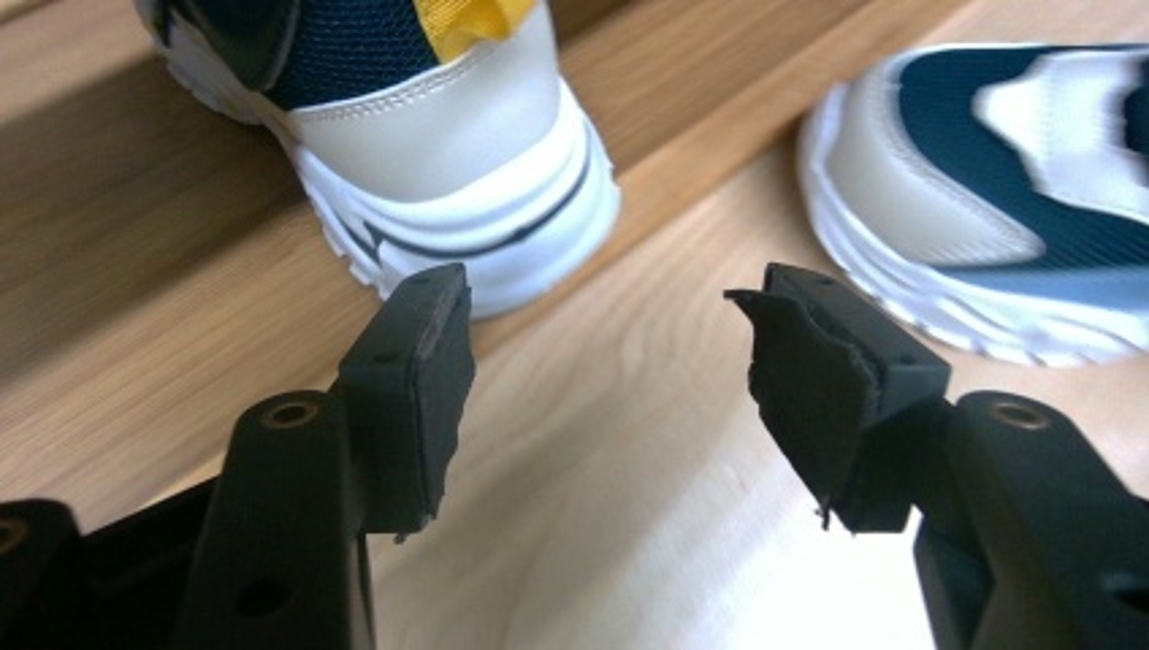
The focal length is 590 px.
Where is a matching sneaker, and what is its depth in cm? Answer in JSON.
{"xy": [974, 150], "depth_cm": 14.8}
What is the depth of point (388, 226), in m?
0.145
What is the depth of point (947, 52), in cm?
16.1
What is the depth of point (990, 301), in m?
0.158
